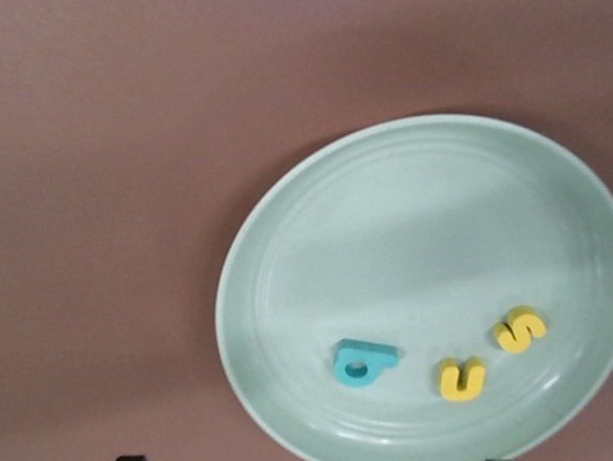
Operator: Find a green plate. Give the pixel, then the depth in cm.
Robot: (327,225), 27 cm
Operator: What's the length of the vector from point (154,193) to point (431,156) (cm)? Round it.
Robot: 13 cm
